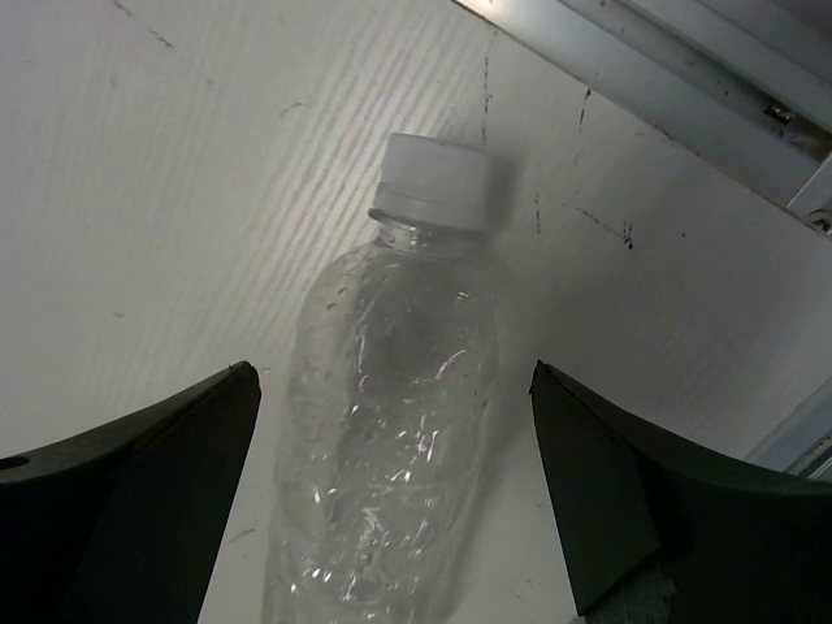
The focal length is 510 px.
**Question:** Give the straight-line distance between the bottle and the tool tip.
**Answer:** 2.6 cm.

